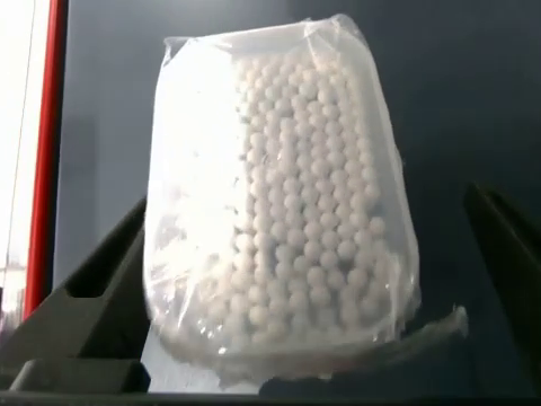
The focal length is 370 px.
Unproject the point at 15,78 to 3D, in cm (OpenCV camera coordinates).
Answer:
(-14.8, -7.3, 22.6)

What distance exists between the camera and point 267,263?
82 mm

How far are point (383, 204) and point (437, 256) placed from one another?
86 millimetres

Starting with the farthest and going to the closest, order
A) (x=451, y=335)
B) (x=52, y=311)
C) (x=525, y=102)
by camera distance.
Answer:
1. (x=525, y=102)
2. (x=451, y=335)
3. (x=52, y=311)

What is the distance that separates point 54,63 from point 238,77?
179 mm

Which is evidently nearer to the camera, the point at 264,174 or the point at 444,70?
the point at 264,174

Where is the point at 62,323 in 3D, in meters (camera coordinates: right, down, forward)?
(-0.040, 0.023, 0.075)

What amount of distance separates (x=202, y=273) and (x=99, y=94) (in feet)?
0.547

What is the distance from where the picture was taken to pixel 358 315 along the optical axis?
8.0 centimetres

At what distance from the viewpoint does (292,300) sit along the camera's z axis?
81 millimetres

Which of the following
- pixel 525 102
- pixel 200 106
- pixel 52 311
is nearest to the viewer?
pixel 52 311

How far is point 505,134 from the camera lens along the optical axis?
172 mm

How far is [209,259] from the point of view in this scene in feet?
0.270

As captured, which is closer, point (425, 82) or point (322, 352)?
point (322, 352)

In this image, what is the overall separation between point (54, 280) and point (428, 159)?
18.2cm

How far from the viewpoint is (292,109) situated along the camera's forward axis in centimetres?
9.5

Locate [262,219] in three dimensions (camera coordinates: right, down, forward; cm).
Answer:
(-0.2, 0.4, 8.5)

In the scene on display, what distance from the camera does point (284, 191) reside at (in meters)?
0.087

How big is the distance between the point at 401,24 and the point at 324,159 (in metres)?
0.156

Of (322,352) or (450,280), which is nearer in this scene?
(322,352)

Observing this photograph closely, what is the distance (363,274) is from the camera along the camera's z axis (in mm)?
82

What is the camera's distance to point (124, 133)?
198mm

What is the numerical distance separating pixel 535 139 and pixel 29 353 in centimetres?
20.6
